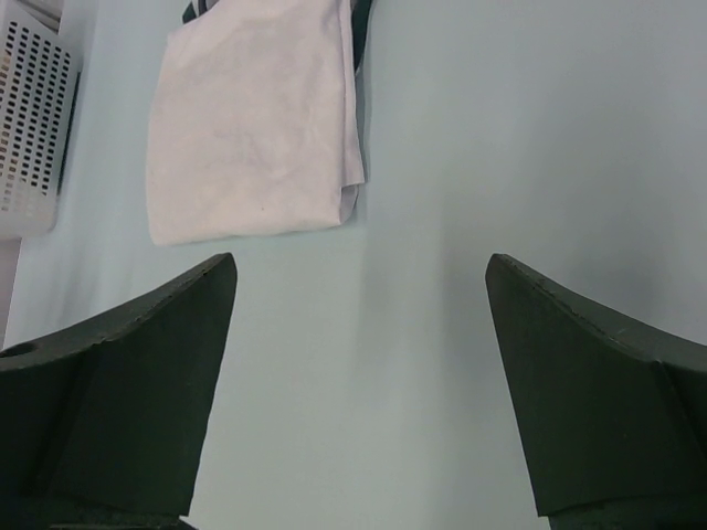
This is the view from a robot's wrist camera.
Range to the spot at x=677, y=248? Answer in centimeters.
Estimated at 18.8 cm.
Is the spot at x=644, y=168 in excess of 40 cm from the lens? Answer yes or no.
no
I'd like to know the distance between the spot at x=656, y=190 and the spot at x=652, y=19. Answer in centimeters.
Straight line: 9.7 cm.
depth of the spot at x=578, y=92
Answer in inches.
The depth is 9.2 in.
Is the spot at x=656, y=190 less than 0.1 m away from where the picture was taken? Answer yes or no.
no
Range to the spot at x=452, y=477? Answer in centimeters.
It's roughly 21.9 cm from the lens.
